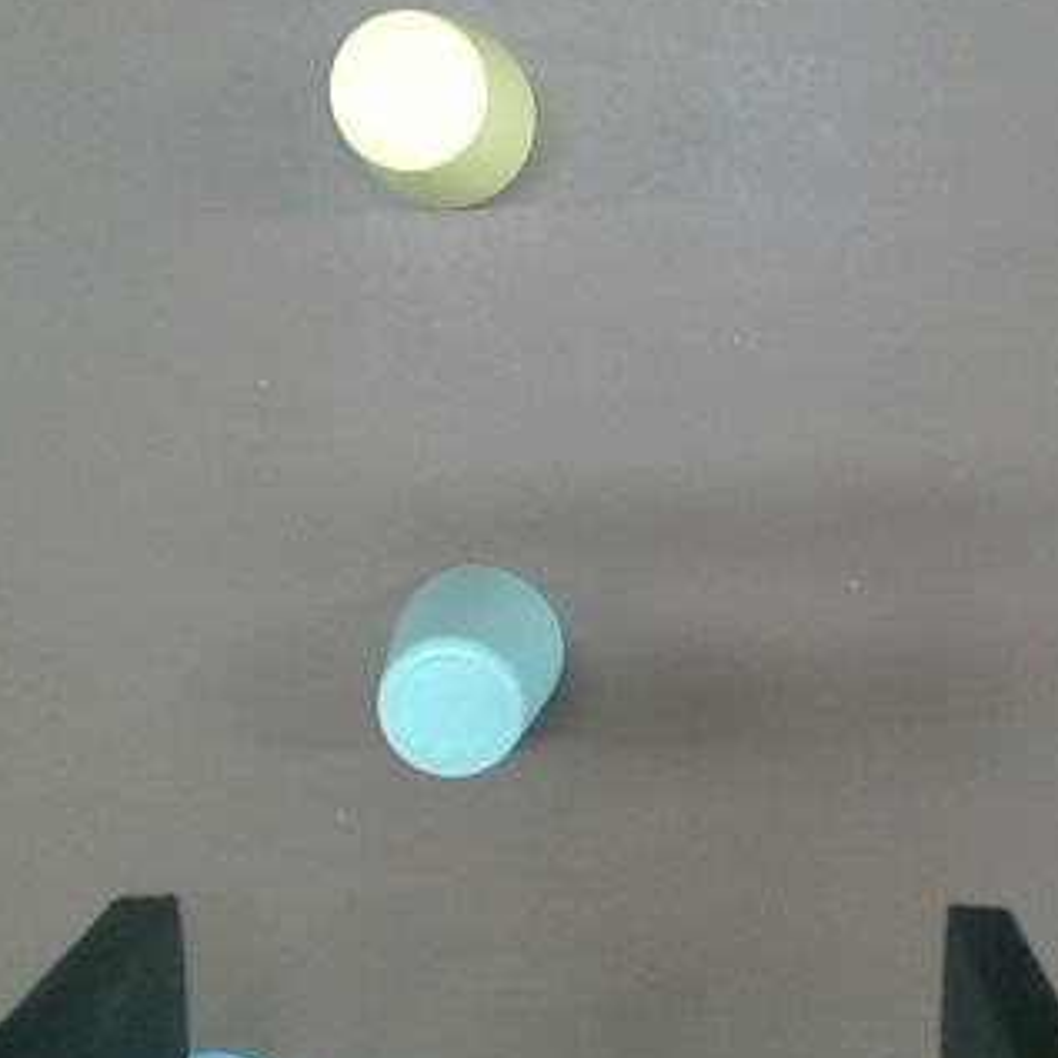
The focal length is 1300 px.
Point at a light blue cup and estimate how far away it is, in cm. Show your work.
Position in the image: (478, 642)
Opposite edges: (394, 635), (537, 706)
Apparent size = sqrt((537 - 394)**2 + (706 - 635)**2) = 160 px
True size ~ 6.2 cm
Depth = focal length * true size / apparent size = 1300 * 6.2 / 160 = 50.4 cm
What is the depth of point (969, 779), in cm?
58.3
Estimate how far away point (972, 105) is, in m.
0.539
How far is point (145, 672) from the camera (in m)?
0.580
